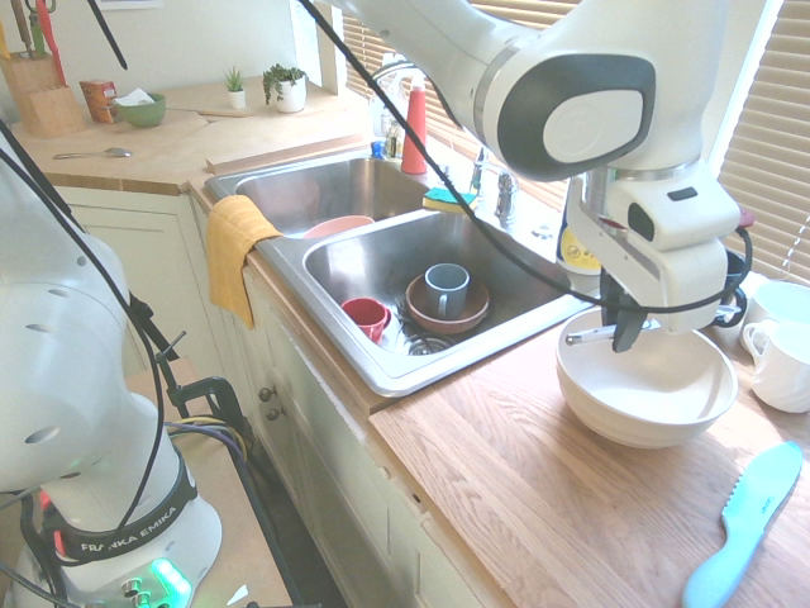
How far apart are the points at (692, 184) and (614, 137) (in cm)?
9.2
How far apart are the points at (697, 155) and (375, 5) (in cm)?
26.7
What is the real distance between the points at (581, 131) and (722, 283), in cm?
16.7
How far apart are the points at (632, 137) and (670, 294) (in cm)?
12.6
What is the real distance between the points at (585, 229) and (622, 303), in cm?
8.4
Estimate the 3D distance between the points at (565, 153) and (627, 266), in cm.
15.9
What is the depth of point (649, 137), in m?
0.361
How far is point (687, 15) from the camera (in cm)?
31.5
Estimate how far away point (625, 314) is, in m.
0.486
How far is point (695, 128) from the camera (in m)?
0.367
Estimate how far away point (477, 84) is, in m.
0.368
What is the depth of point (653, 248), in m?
0.383
